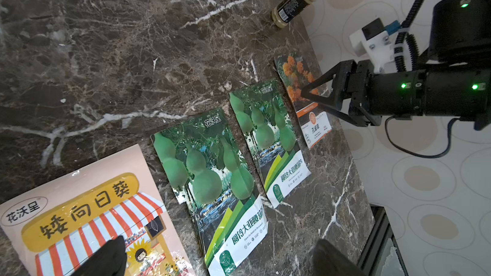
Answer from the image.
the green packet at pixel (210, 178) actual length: 0.174m
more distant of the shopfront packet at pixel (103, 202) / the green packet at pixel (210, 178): The green packet
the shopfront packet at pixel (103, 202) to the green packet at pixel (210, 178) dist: 0.115m
